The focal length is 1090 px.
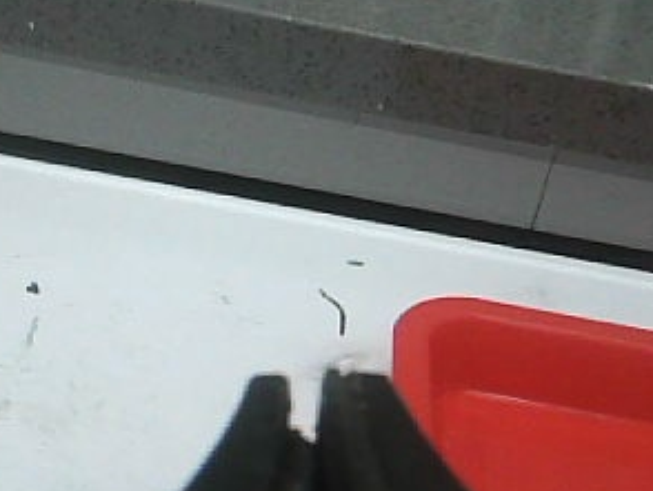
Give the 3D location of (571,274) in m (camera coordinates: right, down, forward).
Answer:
(0.121, 0.014, 0.538)

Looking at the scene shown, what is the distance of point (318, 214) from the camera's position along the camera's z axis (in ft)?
1.785

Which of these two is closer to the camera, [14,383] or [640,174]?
[14,383]

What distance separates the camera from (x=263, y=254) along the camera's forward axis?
501mm

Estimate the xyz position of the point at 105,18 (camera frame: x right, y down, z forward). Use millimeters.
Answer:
(-103, -106, 506)

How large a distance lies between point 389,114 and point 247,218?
0.280 ft

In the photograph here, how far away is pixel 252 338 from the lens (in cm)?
43.9

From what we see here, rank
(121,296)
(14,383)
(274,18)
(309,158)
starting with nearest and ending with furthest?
(14,383), (121,296), (274,18), (309,158)

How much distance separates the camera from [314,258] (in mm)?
506

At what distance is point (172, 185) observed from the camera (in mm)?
546

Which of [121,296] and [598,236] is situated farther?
[598,236]

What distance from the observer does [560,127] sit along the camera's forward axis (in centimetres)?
51.8

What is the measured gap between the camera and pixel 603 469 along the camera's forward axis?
0.402m

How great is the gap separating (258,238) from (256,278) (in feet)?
0.121

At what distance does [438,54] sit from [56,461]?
0.256 m

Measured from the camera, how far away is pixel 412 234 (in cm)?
54.3

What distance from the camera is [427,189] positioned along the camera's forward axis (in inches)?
21.51

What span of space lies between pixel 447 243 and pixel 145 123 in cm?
16.1

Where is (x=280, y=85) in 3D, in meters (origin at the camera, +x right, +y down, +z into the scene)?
(-0.022, -0.076, 0.517)

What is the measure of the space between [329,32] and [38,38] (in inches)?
5.44

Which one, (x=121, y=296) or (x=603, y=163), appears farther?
(x=603, y=163)

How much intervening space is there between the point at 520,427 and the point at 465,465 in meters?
0.038

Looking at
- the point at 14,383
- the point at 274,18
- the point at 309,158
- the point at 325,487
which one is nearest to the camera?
the point at 325,487
